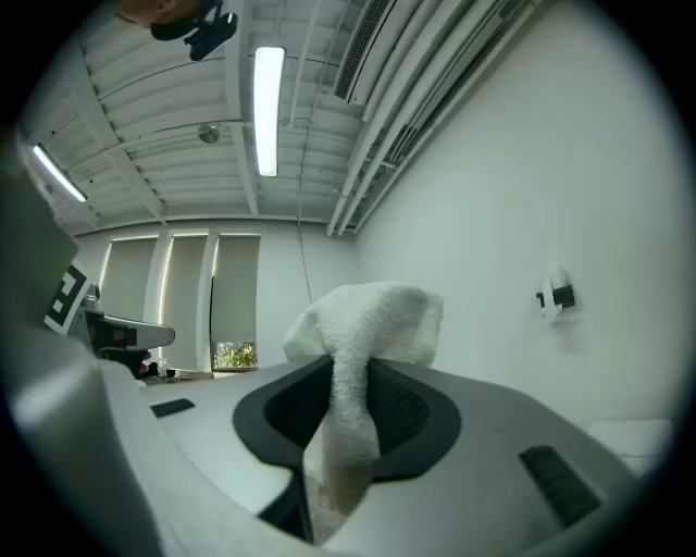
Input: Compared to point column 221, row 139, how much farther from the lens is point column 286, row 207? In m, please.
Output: 1.27 m
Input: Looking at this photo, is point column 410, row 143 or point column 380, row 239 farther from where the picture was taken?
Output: point column 380, row 239
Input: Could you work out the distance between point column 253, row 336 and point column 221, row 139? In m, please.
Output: 2.53 m
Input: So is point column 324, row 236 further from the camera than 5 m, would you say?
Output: nope
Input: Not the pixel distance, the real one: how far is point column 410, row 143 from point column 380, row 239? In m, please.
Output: 1.18 m
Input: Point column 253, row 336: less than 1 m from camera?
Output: nope
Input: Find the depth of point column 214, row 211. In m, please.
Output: 2.06 m
